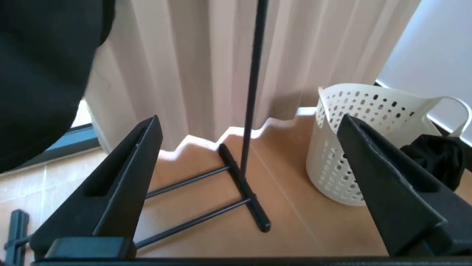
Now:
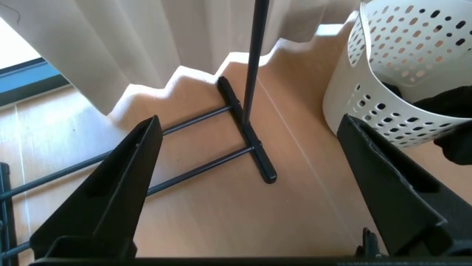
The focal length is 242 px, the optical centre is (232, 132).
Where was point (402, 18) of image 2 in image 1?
[354, 100]
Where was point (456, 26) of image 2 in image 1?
[392, 105]
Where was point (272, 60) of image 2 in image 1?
[263, 134]
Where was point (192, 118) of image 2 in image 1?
[196, 176]
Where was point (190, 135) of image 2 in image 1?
[194, 190]
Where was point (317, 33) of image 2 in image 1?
[298, 113]
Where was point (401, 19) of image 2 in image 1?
[354, 100]
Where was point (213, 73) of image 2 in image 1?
[215, 141]
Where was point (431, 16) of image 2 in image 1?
[374, 98]
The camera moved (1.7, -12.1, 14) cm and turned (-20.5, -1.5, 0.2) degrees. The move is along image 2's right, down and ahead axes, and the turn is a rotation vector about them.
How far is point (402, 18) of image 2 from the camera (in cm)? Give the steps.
Same point in image 1: (354, 100)
Lens distortion: small
Without the rotation = (354, 100) rotated by (20.5, 1.5, -0.2) degrees = (378, 1)
Disparity in x = 378 − 402 = -24 px
Pixels from centre = 378 − 232 = 146 px
Depth = (focal length × move right − pixels from centre × move ahead) / disparity = (242 × 1.7 − 146 × 14) / (-24) = (411.4 − 2044) / (-24) = -1632.6 / (-24) = 68.0 cm
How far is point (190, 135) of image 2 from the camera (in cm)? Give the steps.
Same point in image 1: (194, 190)
Lens distortion: small
Without the rotation = (194, 190) rotated by (20.5, 1.5, -0.2) degrees = (201, 102)
Disparity in y = 102 − 135 = -33 px
Pixels from centre = 102 − 132 = -30 px
Depth = (focal length × move down − pixels from centre × move ahead) / disparity = (242 × (-12.1) − (-30) × 14) / (-33) = (-2928.2 − (-420)) / (-33) = -2508.2 / (-33) = 76.0 cm
